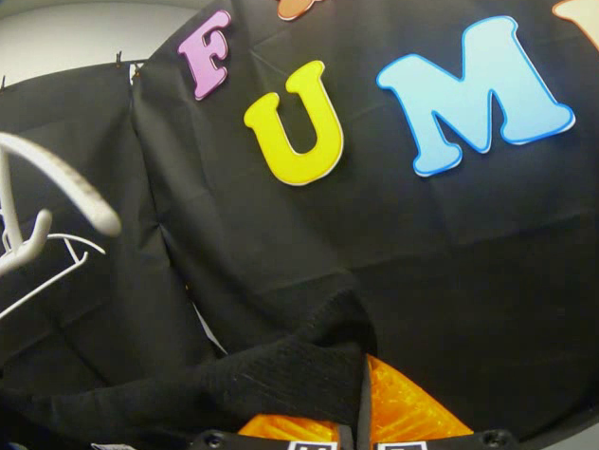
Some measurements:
Q1. Point (176, 82) and point (502, 424): which is further from the camera?
A1. Point (176, 82)

Q2. Point (487, 419) and point (151, 92): which is further from the camera?
A2. Point (151, 92)

Q3. Point (581, 83) and point (339, 133): which is further from the camera?
A3. Point (339, 133)

